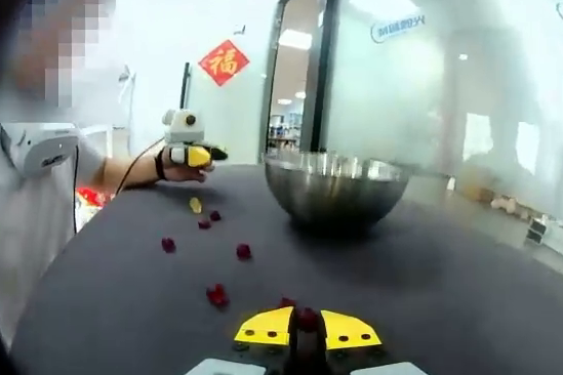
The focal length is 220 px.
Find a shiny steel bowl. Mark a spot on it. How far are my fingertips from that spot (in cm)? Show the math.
Where the fingertips would meet: pixel (325, 296), depth ≈ 12.8 cm
Shiny steel bowl: pixel (339, 190), depth ≈ 20.7 cm
Forward = object depth - fingertip depth = 20.7 - 12.8 = 7.9 cm
Right of the fingertips ≈ 2.0 cm
Down from the fingertips ≈ -7.2 cm
Distance = sqrt(forward^2 + right^2 + down^2) = sqrt(7.9^2 + 2.0^2 + (-7.2)^2) = 10.9 cm
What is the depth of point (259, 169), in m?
0.70
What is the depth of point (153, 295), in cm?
13.0
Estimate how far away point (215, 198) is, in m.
0.37
